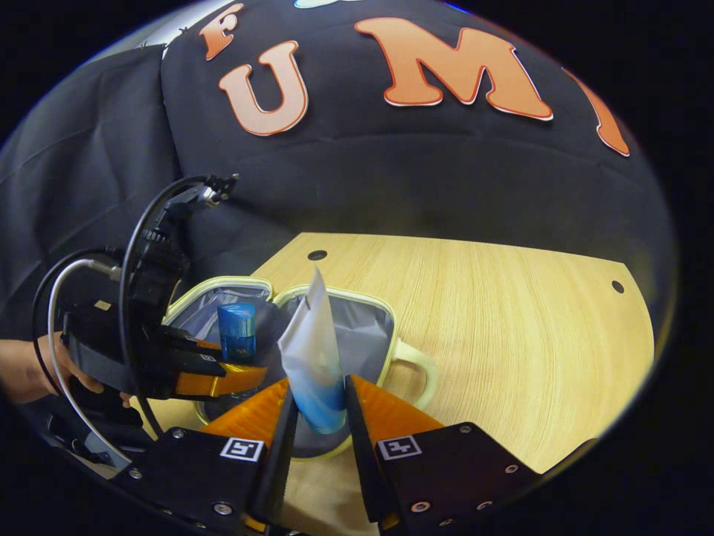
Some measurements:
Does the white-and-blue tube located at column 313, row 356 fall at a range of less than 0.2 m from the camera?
Yes.
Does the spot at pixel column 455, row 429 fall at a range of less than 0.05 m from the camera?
No.
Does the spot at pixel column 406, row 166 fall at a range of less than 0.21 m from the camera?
No.
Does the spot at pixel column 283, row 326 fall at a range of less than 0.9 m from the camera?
Yes.
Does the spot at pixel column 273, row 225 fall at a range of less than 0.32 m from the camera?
No.
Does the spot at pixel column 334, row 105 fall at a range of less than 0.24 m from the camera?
No.
